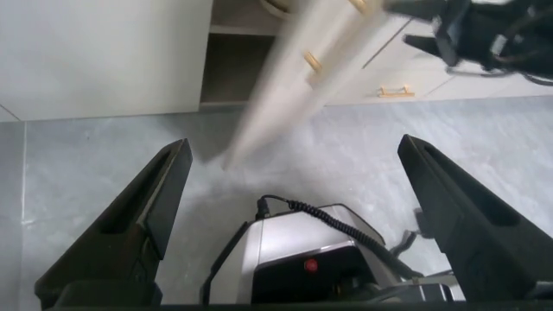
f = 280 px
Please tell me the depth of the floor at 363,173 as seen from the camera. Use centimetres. 103.6 centimetres
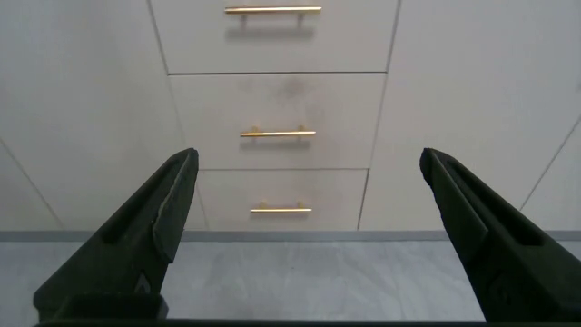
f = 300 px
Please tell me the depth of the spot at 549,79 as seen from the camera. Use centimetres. 52.7 centimetres
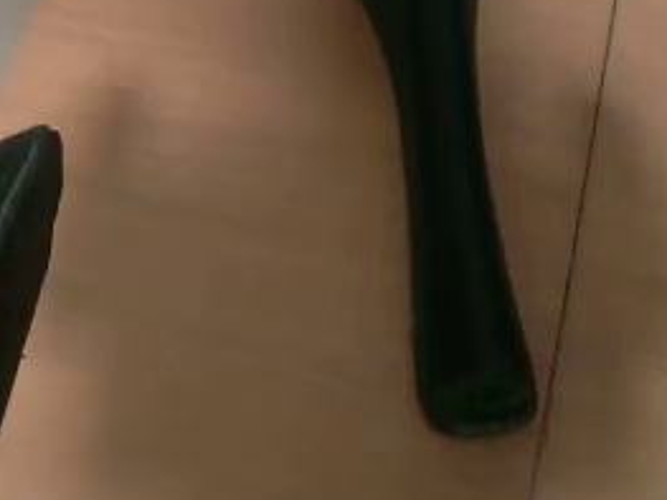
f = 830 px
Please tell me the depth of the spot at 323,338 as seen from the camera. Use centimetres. 17.5 centimetres
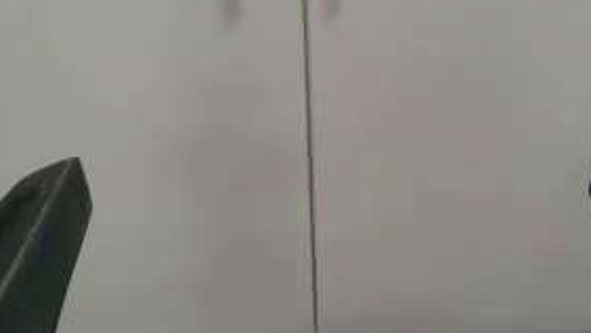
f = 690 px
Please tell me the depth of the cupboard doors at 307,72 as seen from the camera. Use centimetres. 60.1 centimetres
